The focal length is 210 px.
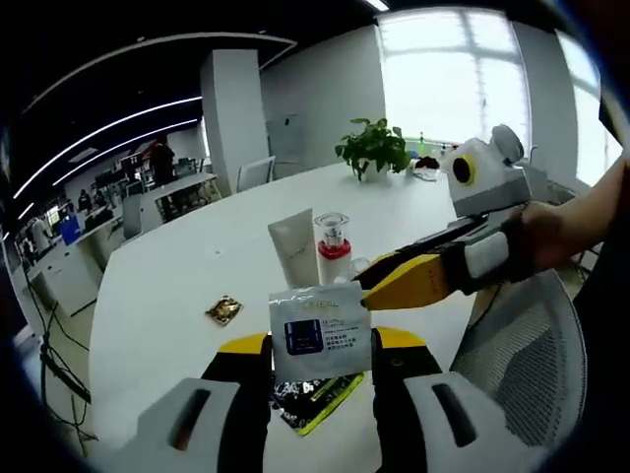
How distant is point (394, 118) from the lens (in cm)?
214.5

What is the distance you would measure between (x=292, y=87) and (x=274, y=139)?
1.080 meters

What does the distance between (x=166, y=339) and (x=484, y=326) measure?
560 mm

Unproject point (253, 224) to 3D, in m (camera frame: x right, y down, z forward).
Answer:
(-0.233, -0.040, 0.708)

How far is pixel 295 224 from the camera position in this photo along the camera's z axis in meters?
0.239

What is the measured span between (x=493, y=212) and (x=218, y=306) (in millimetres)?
450

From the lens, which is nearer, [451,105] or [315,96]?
[451,105]

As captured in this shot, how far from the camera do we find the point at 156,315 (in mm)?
333

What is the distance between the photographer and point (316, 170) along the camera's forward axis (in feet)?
4.694

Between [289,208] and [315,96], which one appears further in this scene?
[315,96]

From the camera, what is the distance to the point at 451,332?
25.6cm

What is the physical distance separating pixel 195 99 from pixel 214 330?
5434 mm

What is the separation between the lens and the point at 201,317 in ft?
1.111

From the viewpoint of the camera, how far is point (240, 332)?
31.0cm

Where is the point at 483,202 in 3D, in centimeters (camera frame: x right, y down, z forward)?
(14.1, -2.8, 13.6)

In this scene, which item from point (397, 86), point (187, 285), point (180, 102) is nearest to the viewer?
point (187, 285)

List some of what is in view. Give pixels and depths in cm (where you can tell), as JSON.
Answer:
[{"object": "small gold packet", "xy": [223, 310], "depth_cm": 35.5}, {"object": "white sachet", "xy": [319, 324], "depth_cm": 11.3}, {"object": "green-and-black sachet", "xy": [317, 402], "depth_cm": 19.8}, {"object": "red-and-clear bottle", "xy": [333, 248]}, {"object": "potted plant", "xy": [372, 148], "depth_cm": 88.1}, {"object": "white tube", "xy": [294, 246], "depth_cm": 24.3}]

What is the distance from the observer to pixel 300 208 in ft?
2.574
